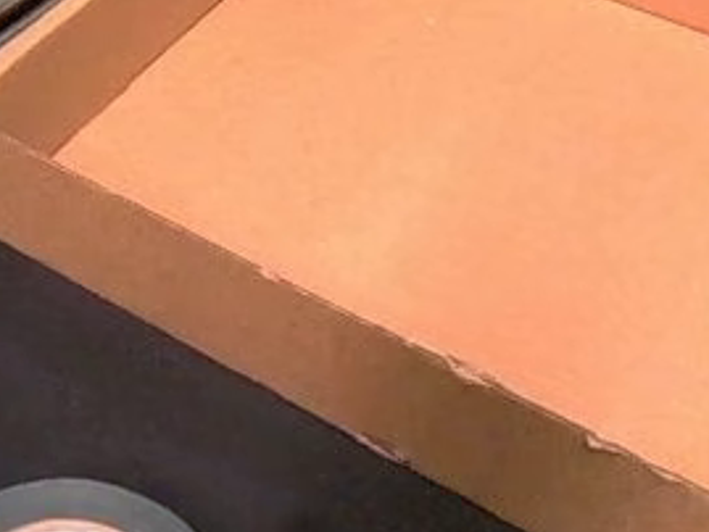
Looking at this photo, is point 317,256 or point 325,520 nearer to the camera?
point 325,520

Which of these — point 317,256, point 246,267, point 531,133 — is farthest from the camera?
point 531,133

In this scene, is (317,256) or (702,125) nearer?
(317,256)

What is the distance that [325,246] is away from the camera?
0.263 metres

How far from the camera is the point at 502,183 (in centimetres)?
28.8

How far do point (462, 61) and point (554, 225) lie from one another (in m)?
0.068

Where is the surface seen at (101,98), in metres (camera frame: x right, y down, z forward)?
(-0.070, -0.046, 0.279)

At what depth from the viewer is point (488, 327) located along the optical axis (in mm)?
254

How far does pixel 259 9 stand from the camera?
32.7 centimetres

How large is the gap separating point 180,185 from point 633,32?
0.525 ft

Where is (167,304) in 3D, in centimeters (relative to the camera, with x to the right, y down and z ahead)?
(-4.2, 0.9, 22.9)

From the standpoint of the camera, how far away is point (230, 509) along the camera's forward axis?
0.210m

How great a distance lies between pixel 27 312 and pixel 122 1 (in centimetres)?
8.9

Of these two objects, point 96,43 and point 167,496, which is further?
point 96,43

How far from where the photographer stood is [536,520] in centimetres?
21.4

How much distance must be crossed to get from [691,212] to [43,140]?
0.562 feet

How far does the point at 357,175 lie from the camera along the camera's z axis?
0.282 meters

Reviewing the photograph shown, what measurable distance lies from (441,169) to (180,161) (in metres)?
0.070

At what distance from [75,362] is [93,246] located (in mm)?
27

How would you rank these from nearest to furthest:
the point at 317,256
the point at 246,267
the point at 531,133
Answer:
the point at 246,267, the point at 317,256, the point at 531,133

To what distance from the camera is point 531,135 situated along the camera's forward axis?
0.993ft

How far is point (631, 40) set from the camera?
13.45 inches

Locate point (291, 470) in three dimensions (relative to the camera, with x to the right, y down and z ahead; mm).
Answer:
(-14, 43, 219)
